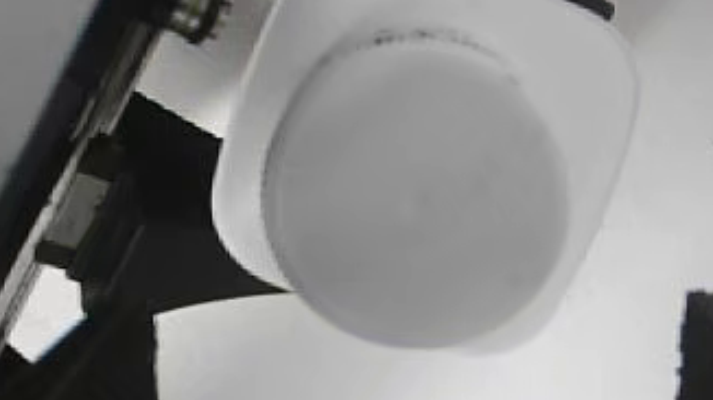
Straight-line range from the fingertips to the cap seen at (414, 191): 28 millimeters.
